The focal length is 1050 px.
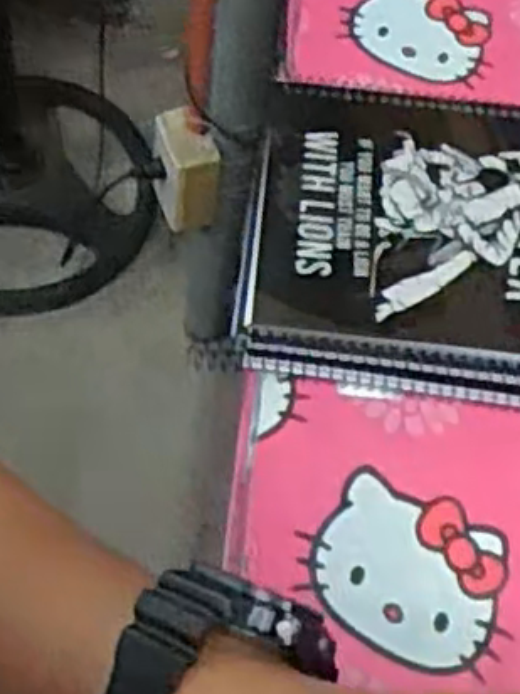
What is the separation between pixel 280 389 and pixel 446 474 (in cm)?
8.4

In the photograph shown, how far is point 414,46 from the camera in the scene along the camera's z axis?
601 millimetres

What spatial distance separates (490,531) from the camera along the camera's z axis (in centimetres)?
47.5

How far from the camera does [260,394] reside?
1.623 ft

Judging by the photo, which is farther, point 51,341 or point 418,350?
point 51,341

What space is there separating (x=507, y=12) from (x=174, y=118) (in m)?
0.493

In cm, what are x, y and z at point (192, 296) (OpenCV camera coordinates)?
(-9.1, -6.9, 141.8)

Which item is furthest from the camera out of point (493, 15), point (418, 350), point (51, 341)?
point (51, 341)

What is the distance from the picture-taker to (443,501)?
0.479m

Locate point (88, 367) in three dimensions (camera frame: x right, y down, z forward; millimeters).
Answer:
(-237, 27, 1460)

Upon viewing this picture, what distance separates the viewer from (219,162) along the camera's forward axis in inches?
41.37

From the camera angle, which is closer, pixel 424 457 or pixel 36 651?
pixel 36 651

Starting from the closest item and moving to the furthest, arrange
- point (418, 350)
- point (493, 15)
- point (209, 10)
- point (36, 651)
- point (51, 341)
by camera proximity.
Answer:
point (36, 651) < point (418, 350) < point (493, 15) < point (209, 10) < point (51, 341)

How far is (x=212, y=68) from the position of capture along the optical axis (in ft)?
3.231

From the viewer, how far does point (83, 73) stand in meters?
1.751

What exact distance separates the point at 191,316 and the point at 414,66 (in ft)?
2.812

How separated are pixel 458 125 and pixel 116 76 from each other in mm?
1294

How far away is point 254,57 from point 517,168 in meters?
0.449

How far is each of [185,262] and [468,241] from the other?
934 millimetres

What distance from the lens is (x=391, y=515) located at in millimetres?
475

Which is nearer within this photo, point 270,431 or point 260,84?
point 270,431

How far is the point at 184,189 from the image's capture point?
1.089 m

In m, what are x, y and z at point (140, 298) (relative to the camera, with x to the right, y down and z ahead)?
(-0.163, -0.067, 1.430)
